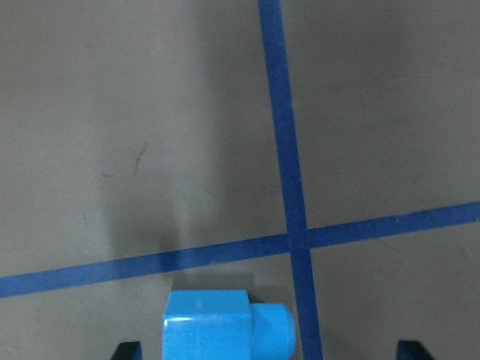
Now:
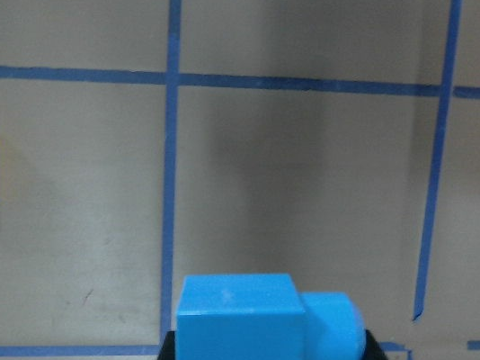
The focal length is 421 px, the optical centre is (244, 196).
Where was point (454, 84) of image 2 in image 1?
out of view
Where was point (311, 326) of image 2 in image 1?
moved
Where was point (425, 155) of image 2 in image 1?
out of view
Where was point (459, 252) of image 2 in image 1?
out of view
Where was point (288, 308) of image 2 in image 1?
moved
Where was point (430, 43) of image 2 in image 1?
out of view
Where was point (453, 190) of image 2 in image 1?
out of view
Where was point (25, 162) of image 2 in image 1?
out of view
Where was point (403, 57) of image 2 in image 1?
out of view
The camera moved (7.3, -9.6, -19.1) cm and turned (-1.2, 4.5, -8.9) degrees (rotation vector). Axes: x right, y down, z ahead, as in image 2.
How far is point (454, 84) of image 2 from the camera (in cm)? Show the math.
Match in image 1: out of view, so can't triangulate
Depth ≈ 38.1 cm
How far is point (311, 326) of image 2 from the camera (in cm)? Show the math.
Match in image 1: it moved, so can't triangulate
Depth ≈ 13.3 cm
